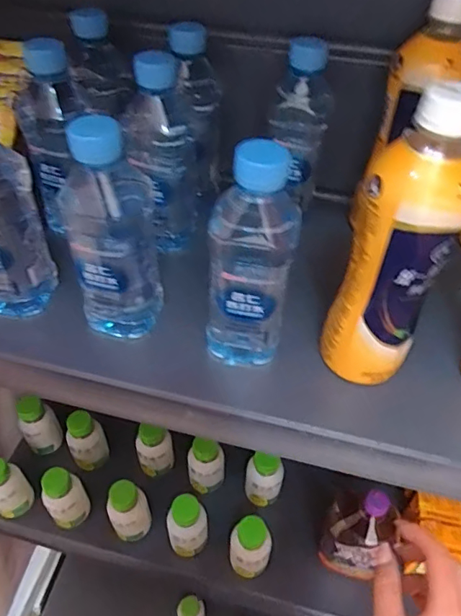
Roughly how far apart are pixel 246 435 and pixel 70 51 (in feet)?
1.250

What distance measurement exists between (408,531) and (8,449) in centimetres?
71.0

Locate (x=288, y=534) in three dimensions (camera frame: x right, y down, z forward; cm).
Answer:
(9.9, 38.4, 82.3)

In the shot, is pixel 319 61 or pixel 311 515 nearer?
pixel 319 61

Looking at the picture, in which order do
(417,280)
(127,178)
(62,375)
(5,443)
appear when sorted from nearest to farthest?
1. (417,280)
2. (127,178)
3. (62,375)
4. (5,443)

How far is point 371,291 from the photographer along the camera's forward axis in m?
0.318

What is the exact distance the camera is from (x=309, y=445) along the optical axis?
0.362m

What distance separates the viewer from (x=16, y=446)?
0.847m

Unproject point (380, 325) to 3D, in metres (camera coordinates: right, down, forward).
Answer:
(0.103, 0.012, 0.333)

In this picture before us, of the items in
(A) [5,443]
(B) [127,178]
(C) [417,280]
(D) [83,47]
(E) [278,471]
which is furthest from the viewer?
(A) [5,443]

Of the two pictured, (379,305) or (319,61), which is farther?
(319,61)

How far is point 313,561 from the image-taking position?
2.580ft

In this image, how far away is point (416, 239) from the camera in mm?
275

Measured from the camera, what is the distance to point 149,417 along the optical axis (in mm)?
381

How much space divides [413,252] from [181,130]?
0.235 meters

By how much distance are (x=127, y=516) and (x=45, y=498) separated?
0.124 m

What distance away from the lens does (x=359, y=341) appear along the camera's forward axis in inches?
13.70

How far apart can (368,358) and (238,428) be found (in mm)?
110

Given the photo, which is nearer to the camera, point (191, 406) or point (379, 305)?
point (379, 305)

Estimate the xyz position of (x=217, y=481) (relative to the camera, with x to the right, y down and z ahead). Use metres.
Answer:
(-0.022, 0.285, 0.795)

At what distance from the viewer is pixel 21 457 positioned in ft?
2.833

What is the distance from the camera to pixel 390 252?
289mm

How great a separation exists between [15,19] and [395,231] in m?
0.495
